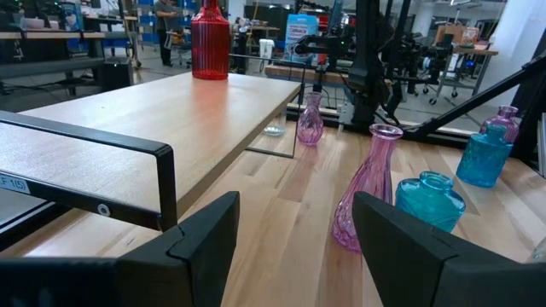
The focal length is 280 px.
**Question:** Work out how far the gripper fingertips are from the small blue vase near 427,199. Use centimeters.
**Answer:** ~23.4 centimeters

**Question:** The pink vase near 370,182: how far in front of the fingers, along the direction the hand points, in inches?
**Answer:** ~6.9 inches

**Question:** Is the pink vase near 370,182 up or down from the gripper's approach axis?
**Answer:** down

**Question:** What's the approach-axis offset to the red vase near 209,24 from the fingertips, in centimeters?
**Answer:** ~35.4 centimeters

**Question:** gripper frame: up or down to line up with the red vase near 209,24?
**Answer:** up

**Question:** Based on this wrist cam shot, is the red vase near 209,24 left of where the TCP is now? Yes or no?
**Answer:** yes

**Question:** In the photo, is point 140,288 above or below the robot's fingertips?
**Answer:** below

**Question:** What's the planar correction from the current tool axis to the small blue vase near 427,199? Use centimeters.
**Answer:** 15.0 centimeters to the right, 8.6 centimeters down

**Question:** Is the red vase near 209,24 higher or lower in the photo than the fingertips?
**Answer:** higher

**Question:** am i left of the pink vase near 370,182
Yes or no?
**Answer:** yes

